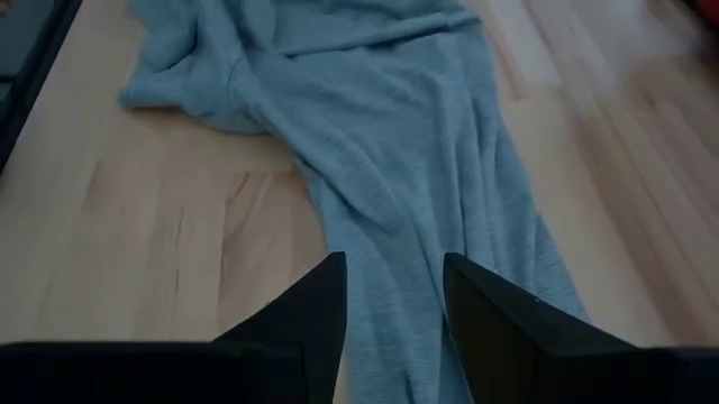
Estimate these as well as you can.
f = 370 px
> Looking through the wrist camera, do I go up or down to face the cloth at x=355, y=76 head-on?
Shift up, then it points at the cloth.
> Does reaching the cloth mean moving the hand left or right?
I'm going with left.
